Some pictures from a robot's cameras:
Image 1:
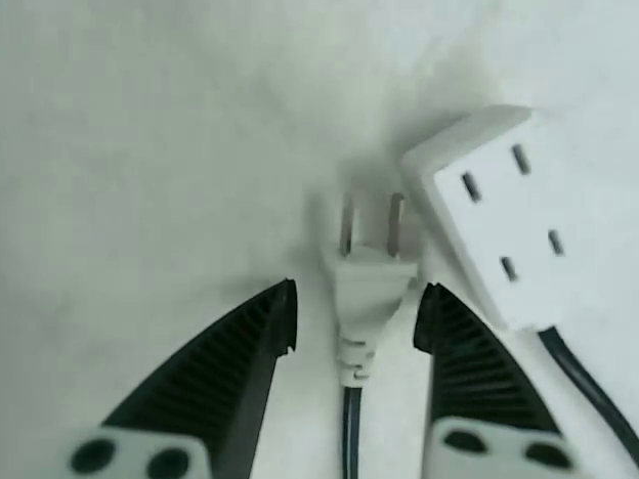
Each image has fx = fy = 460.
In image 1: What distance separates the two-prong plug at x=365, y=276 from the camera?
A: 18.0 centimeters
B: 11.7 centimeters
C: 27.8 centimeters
B
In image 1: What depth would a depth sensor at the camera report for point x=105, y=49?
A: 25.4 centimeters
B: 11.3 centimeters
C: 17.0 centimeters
B
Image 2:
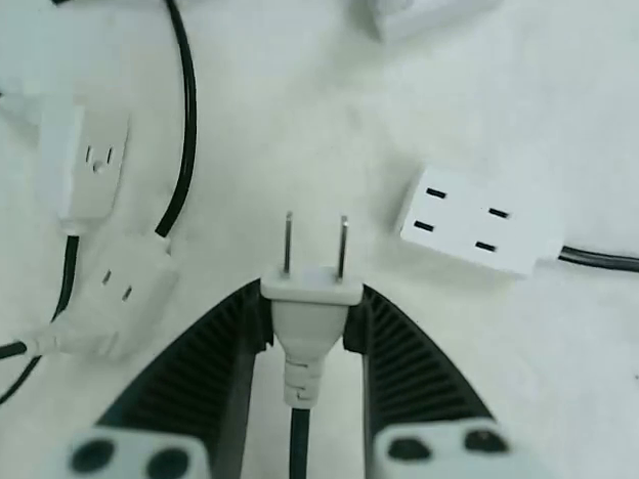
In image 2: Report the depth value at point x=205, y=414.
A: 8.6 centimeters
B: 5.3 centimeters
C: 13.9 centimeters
A
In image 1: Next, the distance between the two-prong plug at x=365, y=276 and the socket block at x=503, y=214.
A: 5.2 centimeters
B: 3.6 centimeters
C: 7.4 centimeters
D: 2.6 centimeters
B
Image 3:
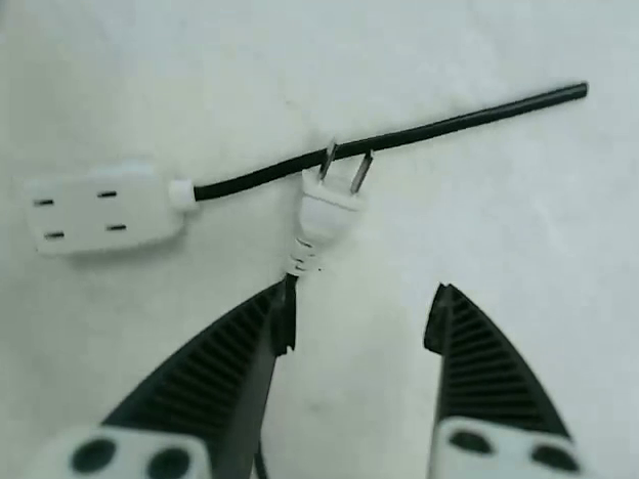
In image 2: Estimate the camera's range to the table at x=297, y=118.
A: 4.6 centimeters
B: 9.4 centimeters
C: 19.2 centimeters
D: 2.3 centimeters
C
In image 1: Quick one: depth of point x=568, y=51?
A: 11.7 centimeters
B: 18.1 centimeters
A
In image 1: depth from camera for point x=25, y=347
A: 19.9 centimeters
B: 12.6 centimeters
B
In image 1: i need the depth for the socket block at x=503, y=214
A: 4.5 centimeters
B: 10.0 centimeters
B
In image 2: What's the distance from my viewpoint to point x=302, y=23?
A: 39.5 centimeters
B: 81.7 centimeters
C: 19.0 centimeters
C
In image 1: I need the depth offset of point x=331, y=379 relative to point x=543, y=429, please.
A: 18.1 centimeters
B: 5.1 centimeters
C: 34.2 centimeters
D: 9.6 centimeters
B
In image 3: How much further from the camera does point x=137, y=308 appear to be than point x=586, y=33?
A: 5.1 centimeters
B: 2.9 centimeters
A
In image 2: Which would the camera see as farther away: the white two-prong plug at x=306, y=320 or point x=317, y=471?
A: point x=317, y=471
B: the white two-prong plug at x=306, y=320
A
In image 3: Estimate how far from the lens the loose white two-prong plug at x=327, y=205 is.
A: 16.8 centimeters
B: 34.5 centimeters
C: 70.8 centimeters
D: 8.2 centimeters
A
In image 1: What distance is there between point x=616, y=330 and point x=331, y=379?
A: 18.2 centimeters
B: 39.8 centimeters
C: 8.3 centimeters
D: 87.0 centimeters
C
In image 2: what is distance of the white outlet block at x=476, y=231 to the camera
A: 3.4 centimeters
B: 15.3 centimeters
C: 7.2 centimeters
B
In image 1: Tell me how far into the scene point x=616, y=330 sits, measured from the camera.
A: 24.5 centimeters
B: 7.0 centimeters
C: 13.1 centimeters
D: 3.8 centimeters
C
